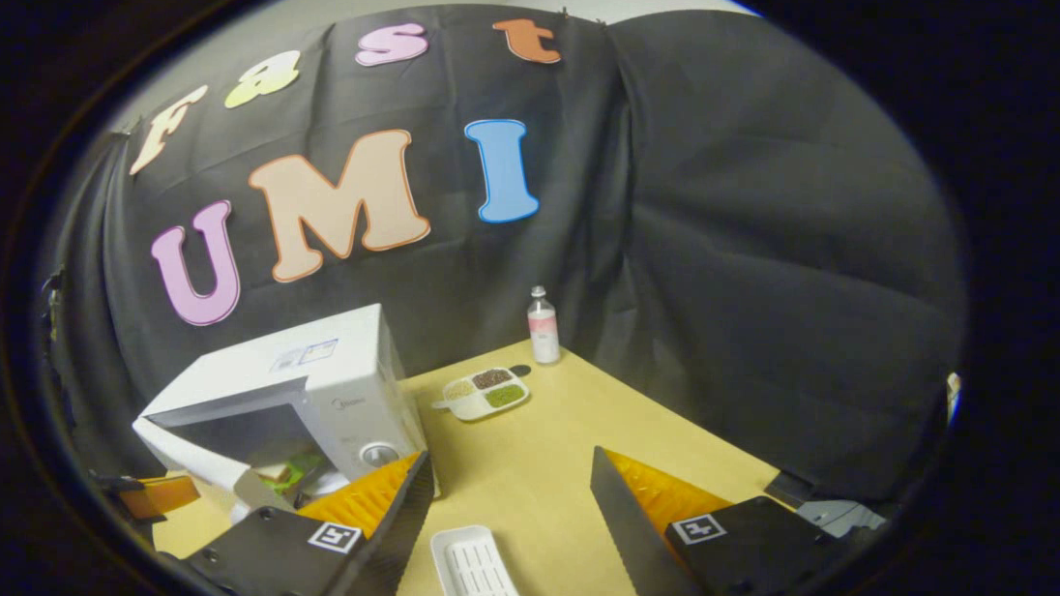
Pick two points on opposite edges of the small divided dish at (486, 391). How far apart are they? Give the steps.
True span: about 17.7 cm
Opposite edges: (439, 409), (520, 381)
Span in the image = sqrt((520 - 439)^2 + (409 - 381)^2) = 86 px
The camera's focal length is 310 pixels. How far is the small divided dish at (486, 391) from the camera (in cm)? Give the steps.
Depth = focal length * true span / span in the image = 310 * 17.7 / 86 = 63.8 cm
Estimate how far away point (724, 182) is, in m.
0.54
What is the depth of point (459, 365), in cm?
77.0
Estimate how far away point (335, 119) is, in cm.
44.4
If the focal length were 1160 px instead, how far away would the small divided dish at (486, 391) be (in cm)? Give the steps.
Depth = focal length * true span / span in the image = 1160 * 17.7 / 86 = 238.7 cm
